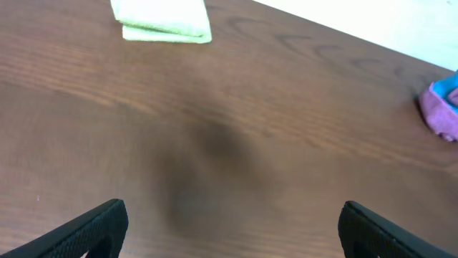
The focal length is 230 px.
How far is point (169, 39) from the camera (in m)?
0.40
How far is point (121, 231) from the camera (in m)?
0.09
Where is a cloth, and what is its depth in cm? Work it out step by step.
Position in the image: (170, 21)
Endpoints: (120, 21), (208, 21)
Size in the image = 208 - 120 = 88 px
Physical size ≈ 14.5 cm
Depth = focal length * physical size / size in the image = 230 * 14.5 / 88 = 37.9 cm
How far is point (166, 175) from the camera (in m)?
0.30
